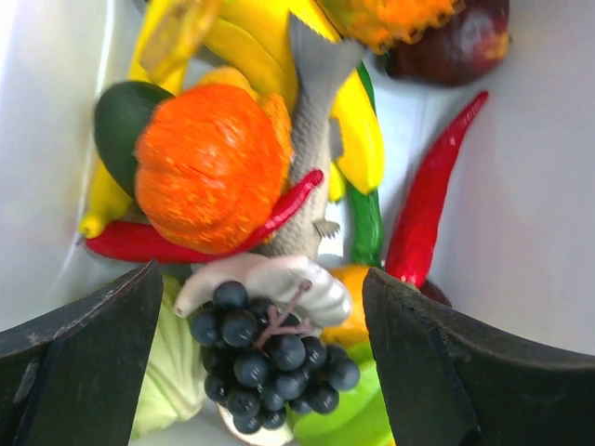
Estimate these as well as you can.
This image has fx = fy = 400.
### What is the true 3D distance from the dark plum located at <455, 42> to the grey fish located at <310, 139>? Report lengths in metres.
0.113 metres.

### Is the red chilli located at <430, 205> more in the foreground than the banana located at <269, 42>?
No.

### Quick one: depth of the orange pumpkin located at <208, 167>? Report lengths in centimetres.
16.4 centimetres.

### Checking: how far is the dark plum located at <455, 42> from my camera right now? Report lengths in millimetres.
266 millimetres.

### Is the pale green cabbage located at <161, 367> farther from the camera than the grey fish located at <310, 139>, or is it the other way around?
The grey fish.

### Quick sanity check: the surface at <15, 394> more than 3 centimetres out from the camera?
Yes.

